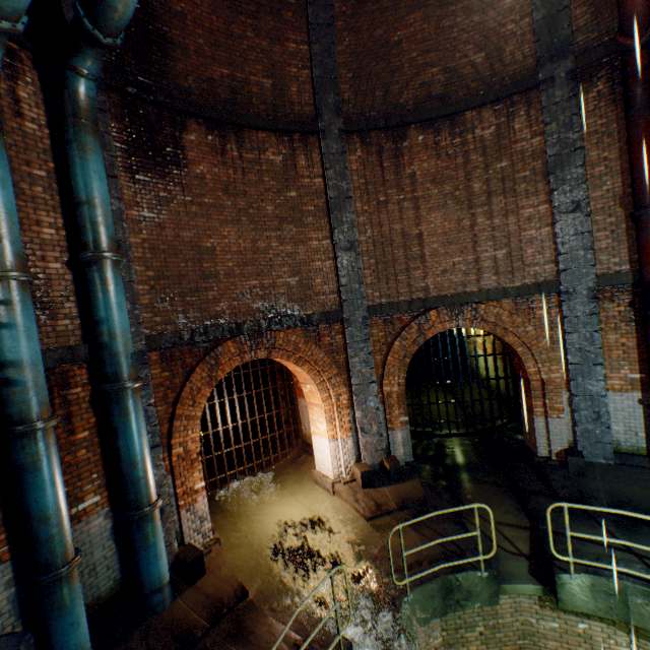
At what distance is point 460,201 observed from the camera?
28.7 feet

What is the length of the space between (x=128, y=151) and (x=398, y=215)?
254 inches

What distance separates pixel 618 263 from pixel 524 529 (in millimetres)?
6269

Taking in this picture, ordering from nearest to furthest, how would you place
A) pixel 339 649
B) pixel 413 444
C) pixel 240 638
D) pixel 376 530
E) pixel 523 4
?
1. pixel 339 649
2. pixel 240 638
3. pixel 376 530
4. pixel 523 4
5. pixel 413 444

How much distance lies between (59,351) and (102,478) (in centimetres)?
226

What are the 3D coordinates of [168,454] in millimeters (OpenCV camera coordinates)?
(-3118, 2573, 6457)

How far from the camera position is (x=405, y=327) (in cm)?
901

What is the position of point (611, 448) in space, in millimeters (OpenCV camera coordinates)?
(6800, 2925, 7703)

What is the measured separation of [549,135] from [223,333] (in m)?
8.95

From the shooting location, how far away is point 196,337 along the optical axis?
6965 mm

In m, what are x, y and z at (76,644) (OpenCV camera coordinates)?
(-3.38, 4.35, 4.43)

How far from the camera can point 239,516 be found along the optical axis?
8734 millimetres

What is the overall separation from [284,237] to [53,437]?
6093 millimetres

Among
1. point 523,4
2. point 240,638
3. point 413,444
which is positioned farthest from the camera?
point 413,444

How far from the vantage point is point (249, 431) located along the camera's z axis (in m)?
10.5

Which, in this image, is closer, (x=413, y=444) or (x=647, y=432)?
(x=647, y=432)

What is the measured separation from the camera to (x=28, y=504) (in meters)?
4.24

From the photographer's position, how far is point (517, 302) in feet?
27.9

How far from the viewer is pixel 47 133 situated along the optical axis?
527 centimetres

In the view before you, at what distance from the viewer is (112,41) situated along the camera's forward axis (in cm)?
479

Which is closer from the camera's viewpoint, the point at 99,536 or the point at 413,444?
the point at 99,536

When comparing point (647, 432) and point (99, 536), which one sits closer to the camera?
point (99, 536)

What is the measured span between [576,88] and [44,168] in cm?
1078
